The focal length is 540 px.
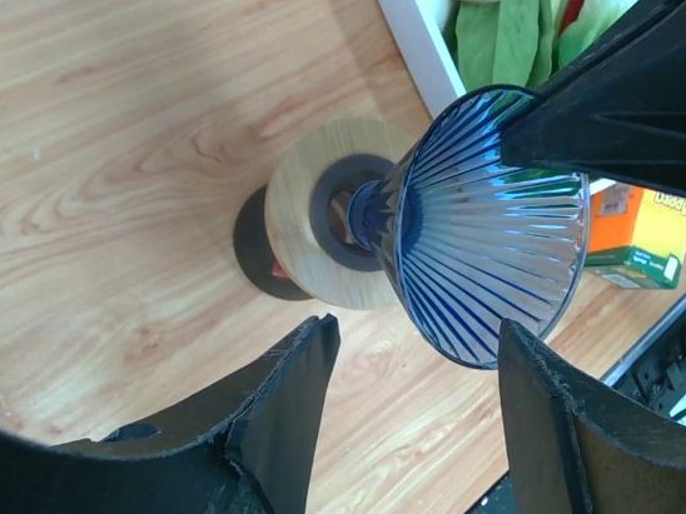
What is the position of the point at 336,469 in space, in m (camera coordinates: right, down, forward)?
(-0.004, 0.166, 0.424)

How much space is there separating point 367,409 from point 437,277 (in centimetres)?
25.2

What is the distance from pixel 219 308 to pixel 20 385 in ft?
0.41

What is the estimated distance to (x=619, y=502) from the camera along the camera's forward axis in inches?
2.22

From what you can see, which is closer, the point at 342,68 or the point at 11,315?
the point at 11,315

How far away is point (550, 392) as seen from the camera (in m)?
0.09

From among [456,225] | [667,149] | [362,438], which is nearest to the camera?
[667,149]

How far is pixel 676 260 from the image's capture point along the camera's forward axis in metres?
0.47

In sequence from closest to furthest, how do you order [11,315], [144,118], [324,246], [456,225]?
[456,225], [324,246], [11,315], [144,118]

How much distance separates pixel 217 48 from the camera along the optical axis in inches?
15.86

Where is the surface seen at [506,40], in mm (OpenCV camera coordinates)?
(126, -168, 406)

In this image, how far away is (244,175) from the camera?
16.01 inches

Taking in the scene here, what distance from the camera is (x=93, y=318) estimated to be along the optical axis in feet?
1.22

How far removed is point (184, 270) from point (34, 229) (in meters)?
0.09

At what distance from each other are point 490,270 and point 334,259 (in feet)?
0.29

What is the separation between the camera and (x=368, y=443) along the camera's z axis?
0.43 meters

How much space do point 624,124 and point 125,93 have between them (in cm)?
32.5

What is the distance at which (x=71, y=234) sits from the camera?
0.37 metres

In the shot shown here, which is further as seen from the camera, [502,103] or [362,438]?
[362,438]

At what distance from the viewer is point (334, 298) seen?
27.5 centimetres

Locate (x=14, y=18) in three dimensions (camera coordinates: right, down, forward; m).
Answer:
(-0.201, -0.148, 0.363)

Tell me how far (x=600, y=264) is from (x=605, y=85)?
0.36m

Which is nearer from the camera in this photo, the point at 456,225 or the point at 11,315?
the point at 456,225
